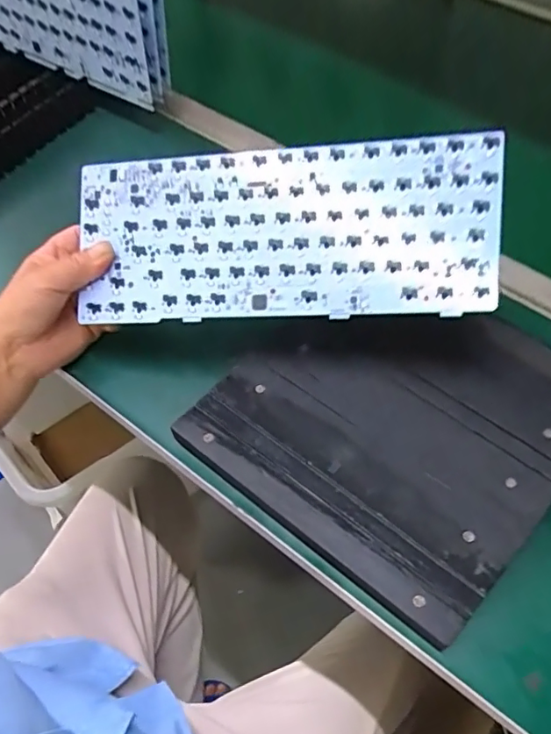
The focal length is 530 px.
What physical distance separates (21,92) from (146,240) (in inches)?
12.60

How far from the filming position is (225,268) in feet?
1.408

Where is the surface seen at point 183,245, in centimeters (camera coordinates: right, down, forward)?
(-6.9, -8.3, 43.9)

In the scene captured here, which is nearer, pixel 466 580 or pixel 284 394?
pixel 466 580

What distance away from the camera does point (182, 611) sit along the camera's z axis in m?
0.632

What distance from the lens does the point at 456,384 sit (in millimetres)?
419

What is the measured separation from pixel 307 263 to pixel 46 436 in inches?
42.24

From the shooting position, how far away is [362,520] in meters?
0.351

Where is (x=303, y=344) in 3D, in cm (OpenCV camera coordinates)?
(2.2, -1.1, 43.3)

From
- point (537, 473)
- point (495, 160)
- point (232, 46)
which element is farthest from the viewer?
point (232, 46)

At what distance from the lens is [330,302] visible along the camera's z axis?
16.02 inches

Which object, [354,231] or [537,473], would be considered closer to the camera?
[537,473]

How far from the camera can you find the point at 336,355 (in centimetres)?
43.5

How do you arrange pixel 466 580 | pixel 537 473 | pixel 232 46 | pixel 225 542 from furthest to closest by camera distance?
pixel 225 542
pixel 232 46
pixel 537 473
pixel 466 580

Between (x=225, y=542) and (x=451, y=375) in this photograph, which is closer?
(x=451, y=375)

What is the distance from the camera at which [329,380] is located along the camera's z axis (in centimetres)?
42.5

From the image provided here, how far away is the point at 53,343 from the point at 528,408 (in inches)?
14.55

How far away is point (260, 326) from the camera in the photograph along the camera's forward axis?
1.390 ft

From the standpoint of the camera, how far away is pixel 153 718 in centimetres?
37.8

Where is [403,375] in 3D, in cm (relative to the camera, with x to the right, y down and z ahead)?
(9.9, 1.2, 42.3)

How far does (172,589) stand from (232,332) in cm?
36.7

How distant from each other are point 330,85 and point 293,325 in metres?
0.838

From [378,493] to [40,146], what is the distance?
20.66 inches
